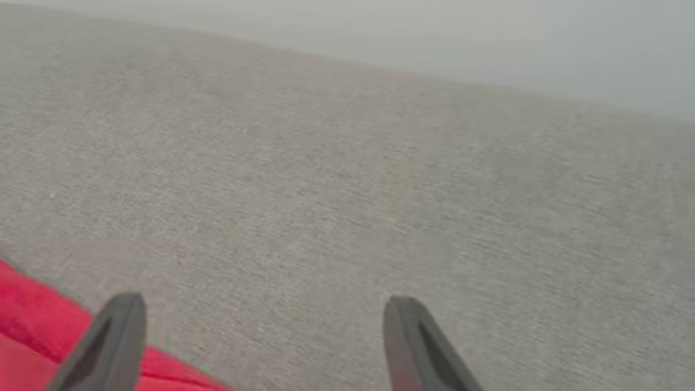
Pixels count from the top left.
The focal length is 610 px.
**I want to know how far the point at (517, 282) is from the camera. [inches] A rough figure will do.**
11 in

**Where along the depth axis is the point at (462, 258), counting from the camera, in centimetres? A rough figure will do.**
28 cm

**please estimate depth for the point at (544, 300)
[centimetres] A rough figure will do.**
27 cm

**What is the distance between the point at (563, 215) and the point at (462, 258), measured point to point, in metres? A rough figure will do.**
0.06 m

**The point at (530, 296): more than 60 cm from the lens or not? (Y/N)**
N

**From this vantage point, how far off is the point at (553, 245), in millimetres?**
291 mm

